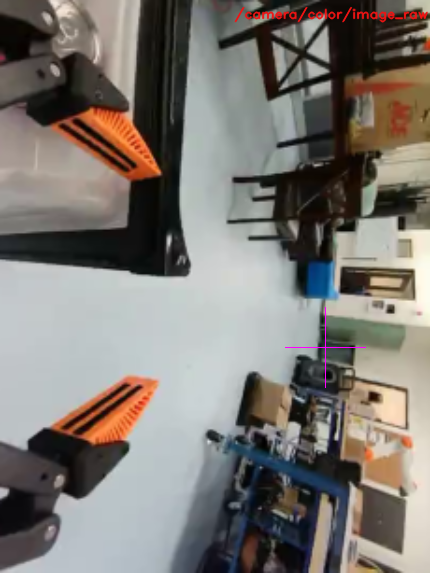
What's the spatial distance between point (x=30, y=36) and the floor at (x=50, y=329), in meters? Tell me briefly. Roughly 0.98 m in a straight line.
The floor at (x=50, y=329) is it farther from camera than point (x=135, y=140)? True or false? true
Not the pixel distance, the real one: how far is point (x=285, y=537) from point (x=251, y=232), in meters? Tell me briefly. roughly 2.31 m
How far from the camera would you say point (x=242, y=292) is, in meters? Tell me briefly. Estimated at 2.35 m.
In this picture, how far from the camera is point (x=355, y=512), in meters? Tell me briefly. Point (x=355, y=512) sits about 1.64 m away.
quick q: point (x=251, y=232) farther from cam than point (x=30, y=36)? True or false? true
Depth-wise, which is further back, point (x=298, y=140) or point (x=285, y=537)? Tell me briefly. Point (x=298, y=140) is further away.
